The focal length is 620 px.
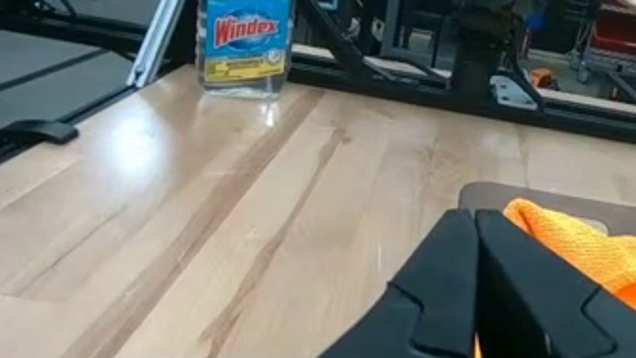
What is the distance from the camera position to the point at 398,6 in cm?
254.4

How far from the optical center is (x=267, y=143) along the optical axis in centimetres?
59.1

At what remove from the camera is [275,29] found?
0.648m

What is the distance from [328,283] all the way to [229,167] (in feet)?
0.575

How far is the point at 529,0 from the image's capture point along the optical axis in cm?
51.7

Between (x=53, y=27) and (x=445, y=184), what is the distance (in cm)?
55.8

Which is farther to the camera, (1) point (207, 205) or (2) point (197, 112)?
(2) point (197, 112)

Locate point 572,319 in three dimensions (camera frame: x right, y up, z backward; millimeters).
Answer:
(28, -15, -66)

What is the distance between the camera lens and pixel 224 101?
0.678 metres

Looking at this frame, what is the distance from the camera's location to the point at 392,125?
0.665 meters

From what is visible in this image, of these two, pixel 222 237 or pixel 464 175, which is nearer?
pixel 222 237

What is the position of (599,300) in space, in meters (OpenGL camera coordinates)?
(0.033, -0.014, -0.069)

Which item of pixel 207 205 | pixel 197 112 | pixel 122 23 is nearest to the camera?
pixel 207 205

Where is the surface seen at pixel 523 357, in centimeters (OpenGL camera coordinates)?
(2.4, -2.1, -7.2)

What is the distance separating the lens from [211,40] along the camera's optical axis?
65.2 centimetres

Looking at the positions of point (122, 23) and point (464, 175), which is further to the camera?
point (122, 23)

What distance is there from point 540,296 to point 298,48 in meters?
0.755

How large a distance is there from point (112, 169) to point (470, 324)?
1.586ft

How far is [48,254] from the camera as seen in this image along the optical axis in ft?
1.343

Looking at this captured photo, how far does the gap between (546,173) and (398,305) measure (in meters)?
0.567

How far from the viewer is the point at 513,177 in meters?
0.576

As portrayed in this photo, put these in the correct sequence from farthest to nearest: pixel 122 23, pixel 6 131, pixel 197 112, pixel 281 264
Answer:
pixel 122 23
pixel 197 112
pixel 6 131
pixel 281 264

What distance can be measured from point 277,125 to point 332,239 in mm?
213
